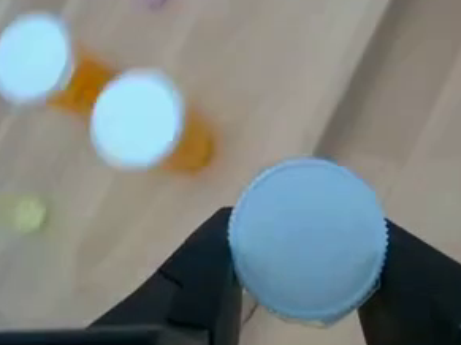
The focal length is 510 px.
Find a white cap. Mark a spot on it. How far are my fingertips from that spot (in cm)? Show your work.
Where the fingertips would meet: at (300, 241), depth ≈ 11.0 cm
White cap: at (306, 227), depth ≈ 8.6 cm
Ahead = object depth − fingertip depth = 8.6 − 11.0 = -2.4 cm
Right of the fingertips ≈ -0.1 cm
Down from the fingertips ≈ -0.6 cm
Distance = √(ahead² + right² + down²) = √((-2.4)² + (-0.1)² + (-0.6)²) = 2.5 cm
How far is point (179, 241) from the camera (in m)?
0.297
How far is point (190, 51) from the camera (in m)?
0.317
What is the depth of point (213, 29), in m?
0.316
